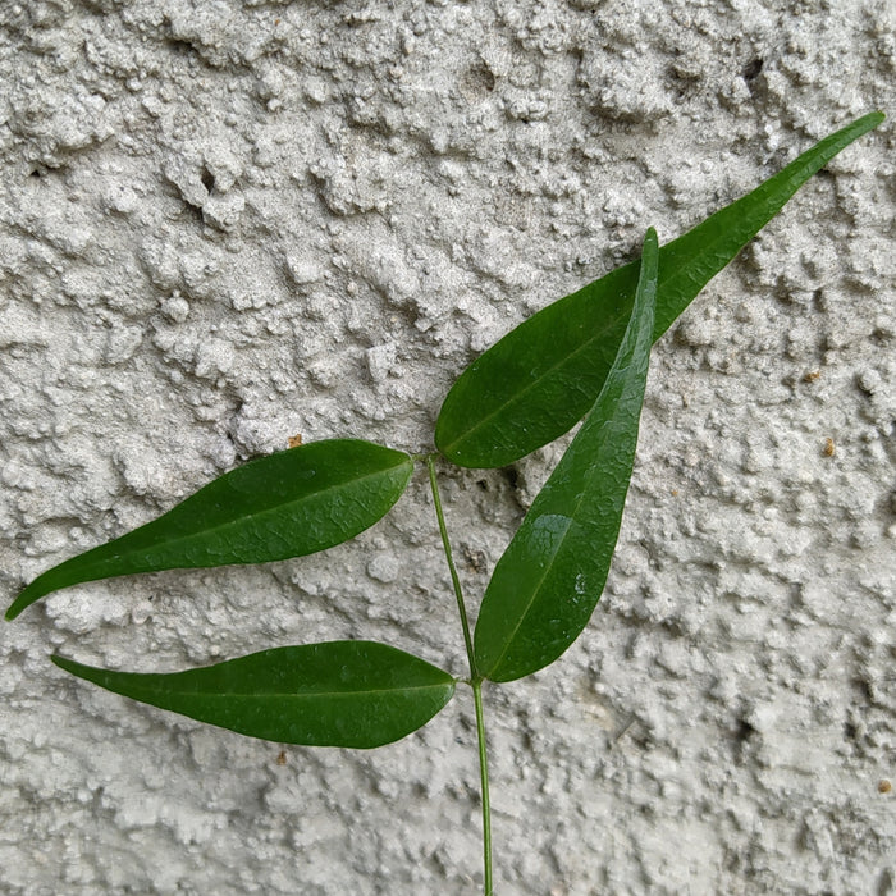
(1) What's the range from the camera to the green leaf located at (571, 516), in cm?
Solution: 15.0 centimetres.
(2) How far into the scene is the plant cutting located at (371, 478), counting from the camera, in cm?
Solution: 16.2 centimetres.
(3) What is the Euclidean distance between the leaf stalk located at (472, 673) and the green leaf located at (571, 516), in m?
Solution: 0.028 metres.
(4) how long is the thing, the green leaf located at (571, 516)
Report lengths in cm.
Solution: 5.6 centimetres.
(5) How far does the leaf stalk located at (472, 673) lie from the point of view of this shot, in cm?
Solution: 16.4 centimetres.
